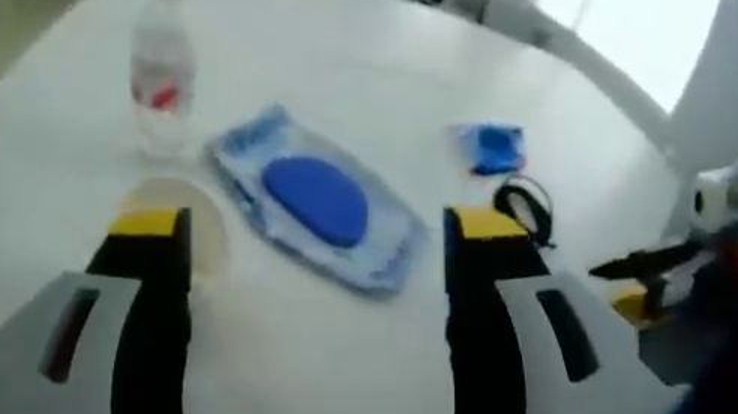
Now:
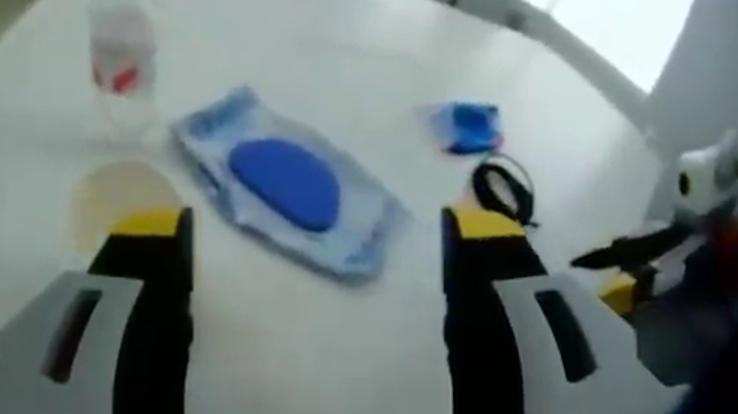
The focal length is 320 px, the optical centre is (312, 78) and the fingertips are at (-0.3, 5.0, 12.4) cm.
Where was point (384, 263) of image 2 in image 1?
[408, 278]
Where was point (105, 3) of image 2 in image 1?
[149, 23]
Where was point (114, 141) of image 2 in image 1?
[149, 155]
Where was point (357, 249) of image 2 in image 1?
[383, 265]
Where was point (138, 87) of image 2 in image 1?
[178, 106]
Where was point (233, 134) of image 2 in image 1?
[266, 152]
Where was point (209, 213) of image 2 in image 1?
[242, 227]
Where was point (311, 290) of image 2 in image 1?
[336, 303]
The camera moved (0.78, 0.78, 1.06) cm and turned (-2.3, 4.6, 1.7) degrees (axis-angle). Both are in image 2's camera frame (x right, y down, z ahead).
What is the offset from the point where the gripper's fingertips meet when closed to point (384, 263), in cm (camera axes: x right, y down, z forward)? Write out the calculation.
Same point in image 1: (408, 278)
Lens distortion: too large to triangulate
Depth by eye ≈ 22.9 cm
Right of the camera ≈ 6.0 cm
Down from the camera ≈ 15.3 cm
Offset = (right, down, depth) - fingertips = (6.0, 15.3, 22.9) - (-0.3, 5.0, 12.4) = (6.3, 10.3, 10.5) cm
Between the fingers? no
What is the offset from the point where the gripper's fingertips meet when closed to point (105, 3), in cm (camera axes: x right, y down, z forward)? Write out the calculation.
Same point in image 1: (149, 23)
Lens distortion: too large to triangulate
Depth by eye ≈ 18.0 cm
Right of the camera ≈ -14.1 cm
Down from the camera ≈ -5.1 cm
Offset = (right, down, depth) - fingertips = (-14.1, -5.1, 18.0) - (-0.3, 5.0, 12.4) = (-13.8, -10.1, 5.6) cm
Between the fingers? no
